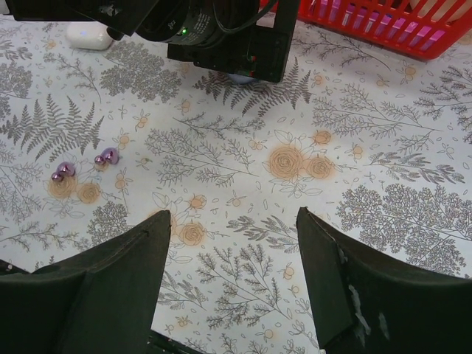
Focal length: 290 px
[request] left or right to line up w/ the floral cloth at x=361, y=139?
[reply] right
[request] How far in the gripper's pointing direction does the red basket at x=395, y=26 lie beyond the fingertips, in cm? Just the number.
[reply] 27.8
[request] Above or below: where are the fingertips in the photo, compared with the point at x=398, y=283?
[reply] Above
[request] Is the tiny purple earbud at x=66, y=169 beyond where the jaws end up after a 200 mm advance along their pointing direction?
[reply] No
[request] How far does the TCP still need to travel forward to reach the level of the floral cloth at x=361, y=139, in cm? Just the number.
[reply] 18.5
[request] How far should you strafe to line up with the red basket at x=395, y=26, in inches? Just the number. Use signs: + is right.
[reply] +7.5
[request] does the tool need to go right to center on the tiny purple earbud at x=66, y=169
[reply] No
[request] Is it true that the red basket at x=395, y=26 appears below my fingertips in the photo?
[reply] No
